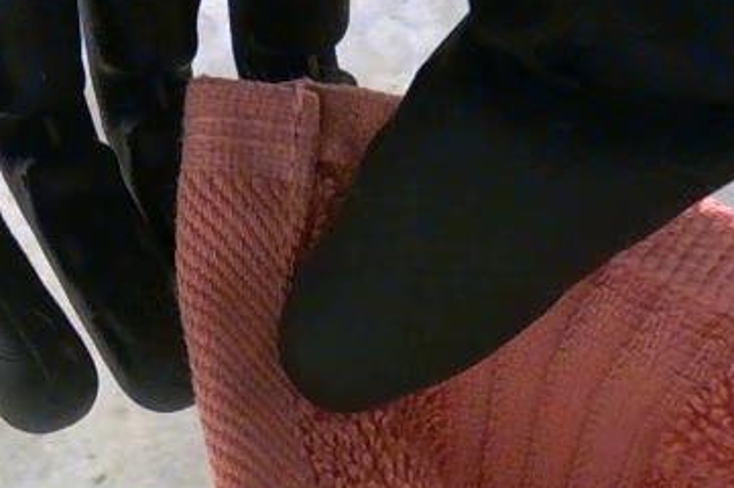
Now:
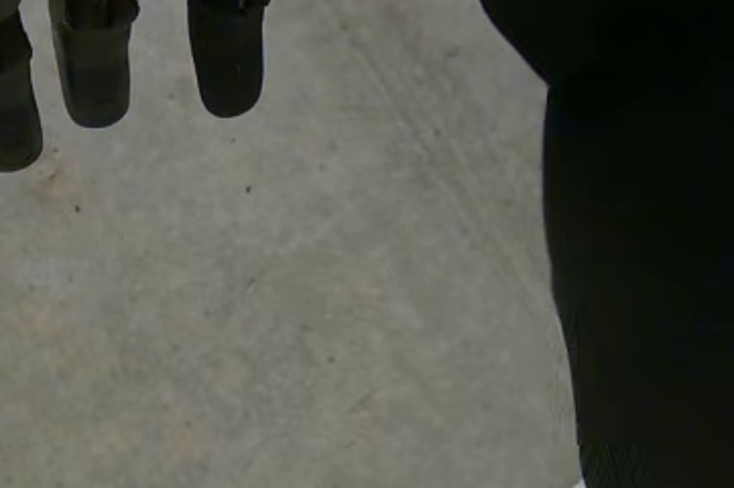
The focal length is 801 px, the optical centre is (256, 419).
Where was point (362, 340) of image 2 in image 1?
out of view
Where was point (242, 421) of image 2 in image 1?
out of view
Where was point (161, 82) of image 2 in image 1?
out of view
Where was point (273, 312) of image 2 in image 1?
out of view
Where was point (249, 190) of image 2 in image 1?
out of view
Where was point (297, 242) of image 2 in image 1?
out of view
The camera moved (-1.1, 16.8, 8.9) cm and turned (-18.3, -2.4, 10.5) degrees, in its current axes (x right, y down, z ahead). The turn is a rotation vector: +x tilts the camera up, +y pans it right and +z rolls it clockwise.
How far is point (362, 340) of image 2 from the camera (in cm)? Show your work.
Match in image 1: out of view, so can't triangulate
Depth by eye ≈ 58.6 cm
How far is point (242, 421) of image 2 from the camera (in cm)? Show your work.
Match in image 1: out of view, so can't triangulate
Depth by eye ≈ 58.2 cm
